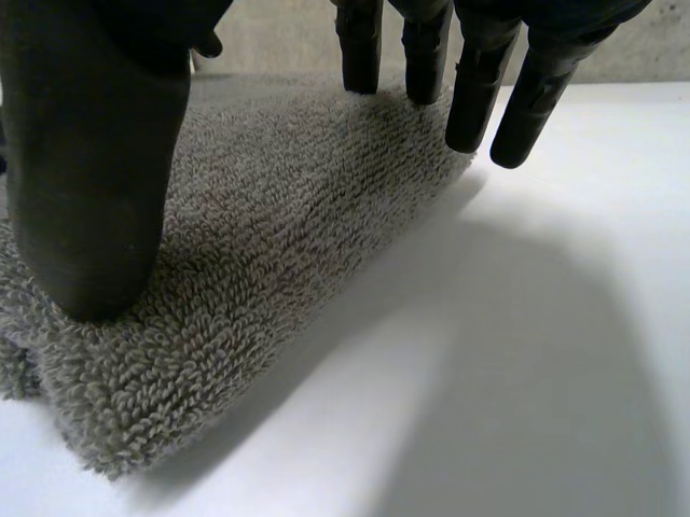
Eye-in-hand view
Which one is deeper in the image, the surface at (x=278, y=37) or the surface at (x=635, y=58)? Format: JSON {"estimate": "surface at (x=278, y=37)"}
Taking depth into account, what's the distance between the surface at (x=651, y=87) and the surface at (x=609, y=99)? Use inches. No need to be exact. Format: JSON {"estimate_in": 2}
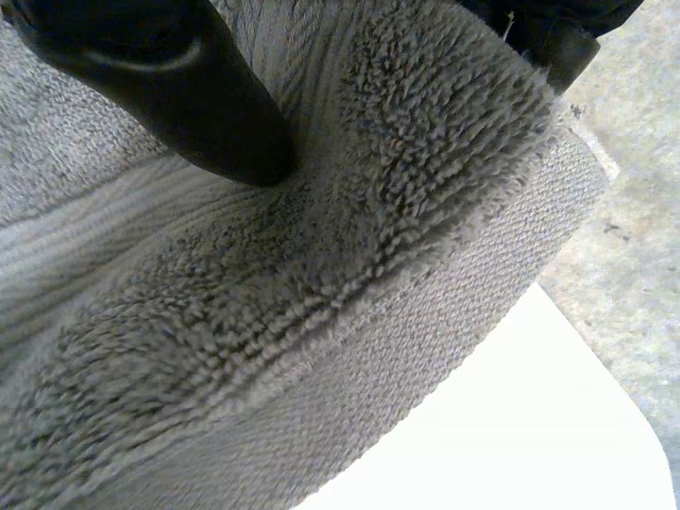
Taking depth into account, what's the distance between the surface at (x=625, y=114) and the surface at (x=604, y=326)? Use inches. No need to be exact. Format: JSON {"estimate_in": 10}
